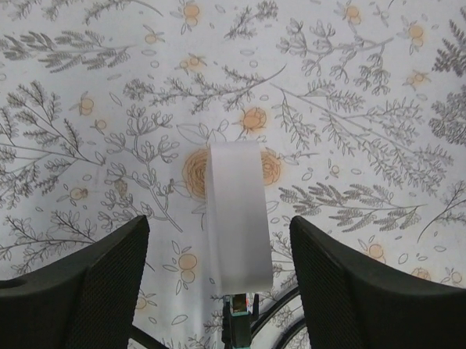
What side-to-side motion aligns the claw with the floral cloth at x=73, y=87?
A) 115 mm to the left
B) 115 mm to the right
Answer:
A) 115 mm to the left
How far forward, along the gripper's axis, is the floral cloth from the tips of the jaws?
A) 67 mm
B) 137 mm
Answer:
B) 137 mm
